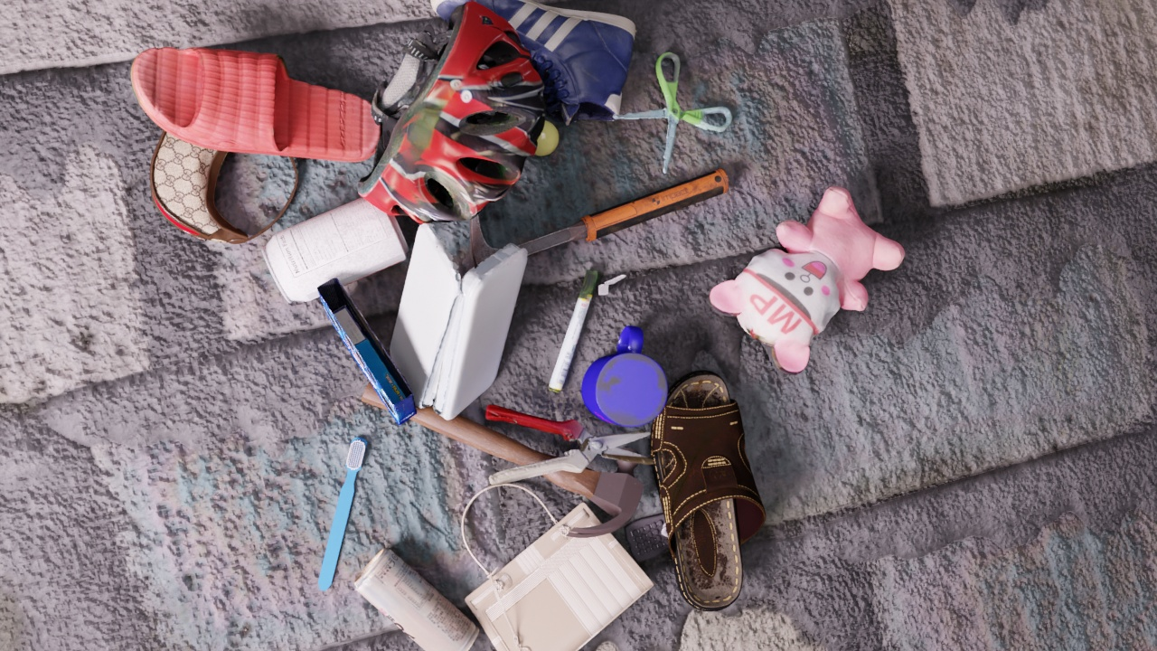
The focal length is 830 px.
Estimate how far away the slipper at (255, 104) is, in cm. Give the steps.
Edges: (136, 95), (372, 115)
True size across the line of sight ≈ 24.2 cm
Apparent size = √((372 − 136)² + (115 − 95)²) = 237 px
Distance = focal length × true size ÷ apparent size = 830 × 24.2 ÷ 237 = 84.8 cm
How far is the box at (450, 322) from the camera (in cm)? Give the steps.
Edges: (497, 250), (451, 418)
True size across the line of sight ≈ 17.8 cm
Apparent size = √((497 − 451)² + (418 − 250)²) = 174 px
Distance = focal length × true size ÷ apparent size = 830 × 17.8 ÷ 174 = 84.9 cm
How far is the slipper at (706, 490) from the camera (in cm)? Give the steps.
Edges: (688, 374), (732, 603)
True size across the line of sight ≈ 26.1 cm
Apparent size = √((732 − 688)² + (603 − 374)²) = 233 px
Distance = focal length × true size ÷ apparent size = 830 × 26.1 ÷ 233 = 93.0 cm
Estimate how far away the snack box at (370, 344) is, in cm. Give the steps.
Edges: (321, 284), (411, 417)
True size across the line of sight ≈ 16.6 cm
Apparent size = √((411 − 321)² + (417 − 284)²) = 161 px
Distance = focal length × true size ÷ apparent size = 830 × 16.6 ÷ 161 = 85.6 cm
